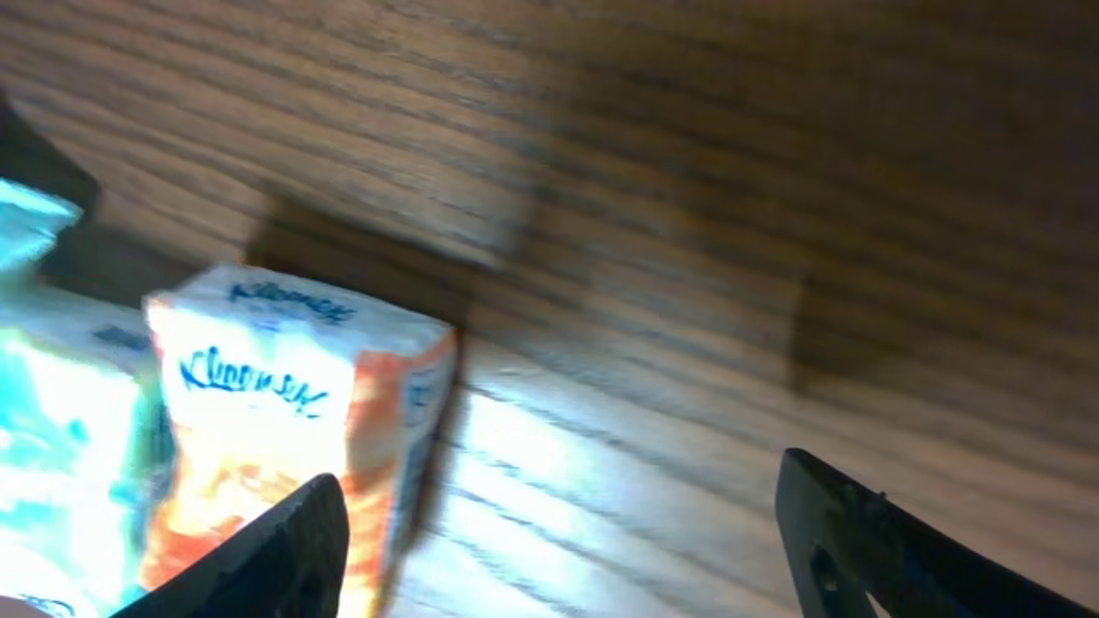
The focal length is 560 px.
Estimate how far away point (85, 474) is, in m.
0.115
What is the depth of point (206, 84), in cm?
11.7
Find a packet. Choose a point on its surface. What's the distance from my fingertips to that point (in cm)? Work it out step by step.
Where the fingertips would meet: pixel (543, 510), depth ≈ 9.5 cm
Packet: pixel (306, 368), depth ≈ 9.5 cm
Forward = object depth − fingertip depth = 9.5 − 9.5 = 0.0 cm
Right of the fingertips ≈ -4.0 cm
Down from the fingertips ≈ -2.4 cm
Distance = √(forward² + right² + down²) = √(0.0² + (-4.0)² + (-2.4)²) = 4.7 cm
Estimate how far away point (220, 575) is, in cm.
6.4
